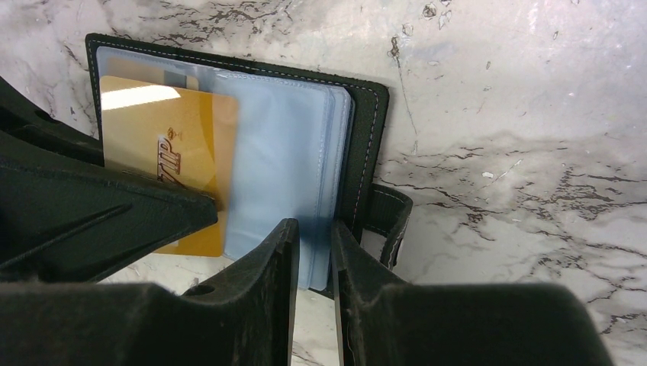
the gold card at x=167, y=123 offset from fingertips along pointing direction - 3.2 cm.
the gold card at x=167, y=123 side relative to gripper (left/right) - Left.
